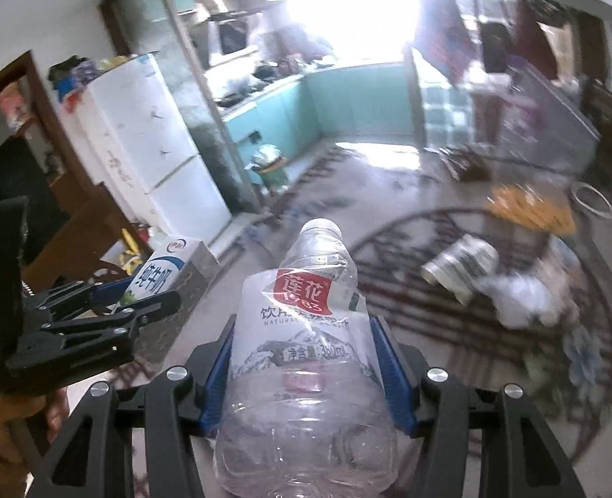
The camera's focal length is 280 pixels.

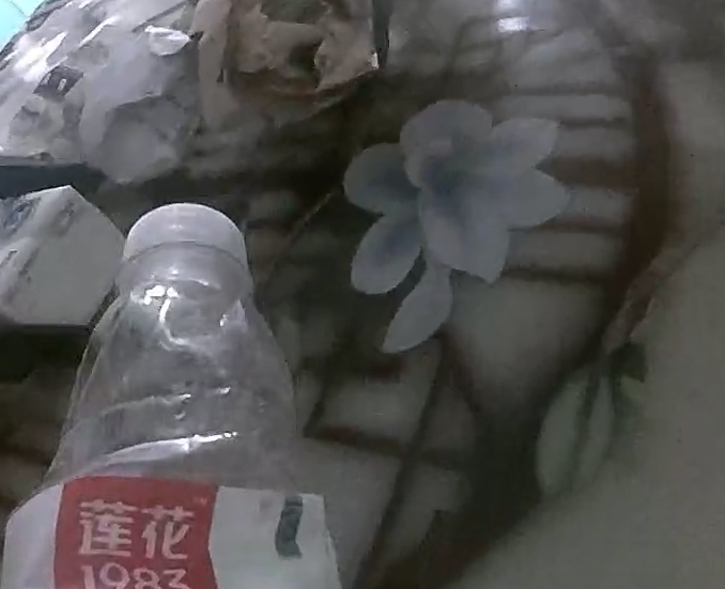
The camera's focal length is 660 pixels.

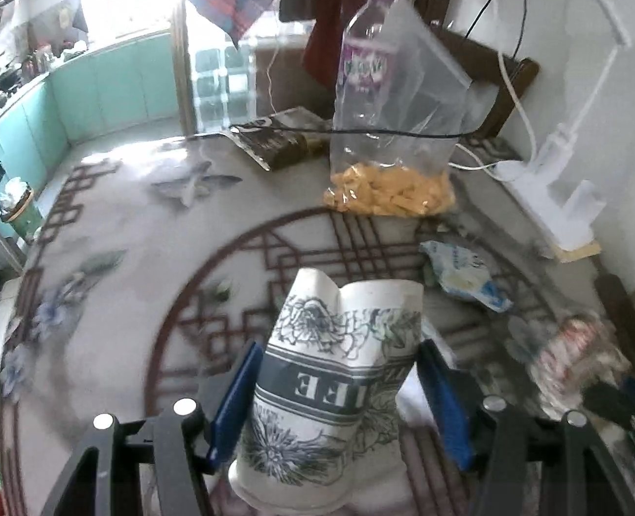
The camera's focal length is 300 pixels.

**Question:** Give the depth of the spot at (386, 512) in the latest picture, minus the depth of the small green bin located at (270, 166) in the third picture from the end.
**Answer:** -1.858 m.

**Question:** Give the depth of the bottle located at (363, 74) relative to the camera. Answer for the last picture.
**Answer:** 0.276 m.

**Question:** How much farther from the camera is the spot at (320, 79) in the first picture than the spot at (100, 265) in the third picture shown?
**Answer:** 2.127 m.

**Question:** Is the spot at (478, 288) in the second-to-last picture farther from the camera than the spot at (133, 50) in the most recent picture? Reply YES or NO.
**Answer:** NO.

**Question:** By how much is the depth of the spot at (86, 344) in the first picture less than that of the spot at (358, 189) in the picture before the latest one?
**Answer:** 0.109 m.

